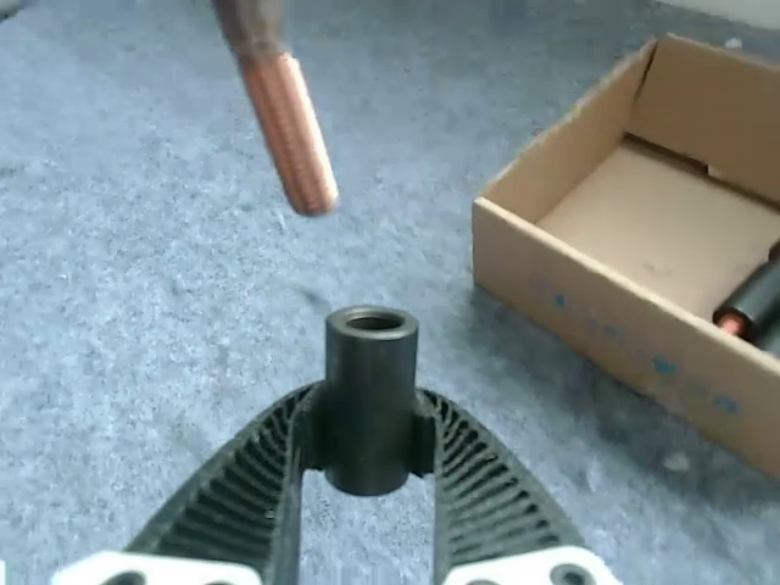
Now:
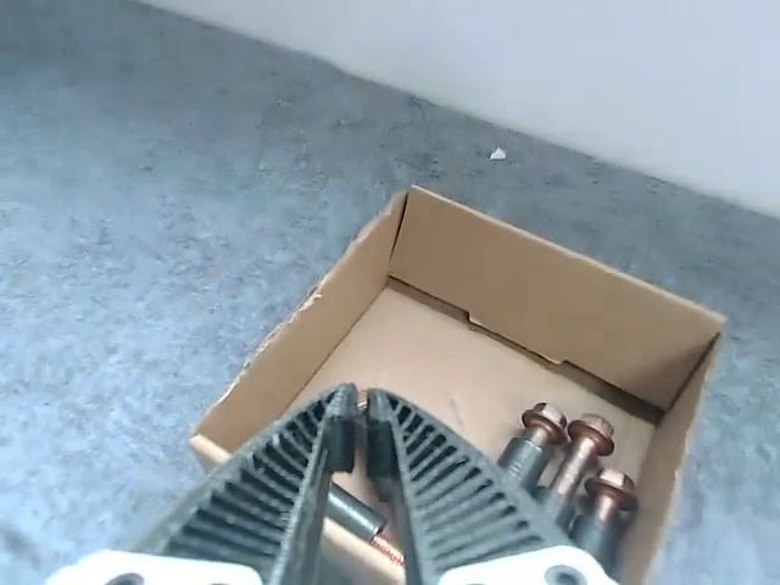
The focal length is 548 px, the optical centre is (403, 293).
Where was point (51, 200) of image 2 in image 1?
[322, 77]
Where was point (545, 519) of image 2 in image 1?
on the gripper
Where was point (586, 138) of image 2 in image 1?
out of view
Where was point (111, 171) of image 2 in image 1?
[368, 57]
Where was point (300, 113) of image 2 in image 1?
[530, 13]
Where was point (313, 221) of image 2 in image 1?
[546, 95]
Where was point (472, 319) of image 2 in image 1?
[711, 173]
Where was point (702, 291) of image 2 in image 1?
out of view
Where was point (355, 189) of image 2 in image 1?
[585, 71]
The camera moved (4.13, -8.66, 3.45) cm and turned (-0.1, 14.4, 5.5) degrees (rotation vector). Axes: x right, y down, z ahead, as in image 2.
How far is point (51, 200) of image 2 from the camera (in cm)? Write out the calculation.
Same point in image 1: (322, 77)
Lens distortion: small
Without the rotation = (322, 77) rotated by (0.1, -14.4, -5.5) degrees = (150, 75)
Shift in y = 75 - 200 = -125 px
Pixels from centre = 75 - 293 = -218 px
Depth = (focal length · move down - pixels from centre · move ahead) / shift = (548 · (-8.66) - (-218) · 3.45) / (-125) = (-4745.68 - (-752.1)) / (-125) = -3993.58 / (-125) = 31.9 cm
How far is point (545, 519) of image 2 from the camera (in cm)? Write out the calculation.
Same point in image 1: it moves with the camera, so can't triangulate
Depth by eye ≈ 8.4 cm
